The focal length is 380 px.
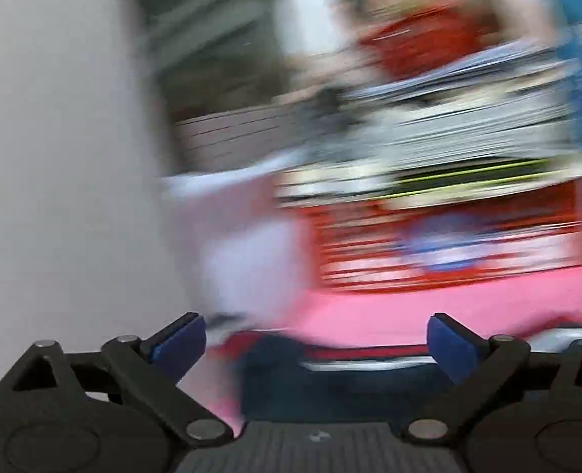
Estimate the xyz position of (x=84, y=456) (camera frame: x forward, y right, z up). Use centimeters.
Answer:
(4.9, -3.6, -3.7)

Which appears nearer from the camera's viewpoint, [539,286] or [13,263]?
[13,263]

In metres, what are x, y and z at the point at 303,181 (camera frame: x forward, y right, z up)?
(0.466, 0.015, 0.068)

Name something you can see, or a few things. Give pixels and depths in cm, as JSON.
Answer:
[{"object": "dark navy garment", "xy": [371, 390], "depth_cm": 30.5}, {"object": "pink cover", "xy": [472, 299], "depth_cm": 38.9}, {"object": "red box", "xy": [447, 233], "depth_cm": 41.8}]

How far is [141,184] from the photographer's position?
0.303 meters

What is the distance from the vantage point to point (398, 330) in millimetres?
385

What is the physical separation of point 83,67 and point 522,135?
390 mm

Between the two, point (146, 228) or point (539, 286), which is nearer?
point (146, 228)

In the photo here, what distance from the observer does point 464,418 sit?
6.1 cm

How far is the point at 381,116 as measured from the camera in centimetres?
39.6

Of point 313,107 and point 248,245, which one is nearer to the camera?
point 248,245

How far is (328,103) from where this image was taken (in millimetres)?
511

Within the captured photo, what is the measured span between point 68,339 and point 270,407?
0.561 feet

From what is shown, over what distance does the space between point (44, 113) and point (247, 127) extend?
0.269m

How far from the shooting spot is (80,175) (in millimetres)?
256

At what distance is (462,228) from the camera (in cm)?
40.7

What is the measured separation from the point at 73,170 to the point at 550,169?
403 mm

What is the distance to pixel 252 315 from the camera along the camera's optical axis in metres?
0.403
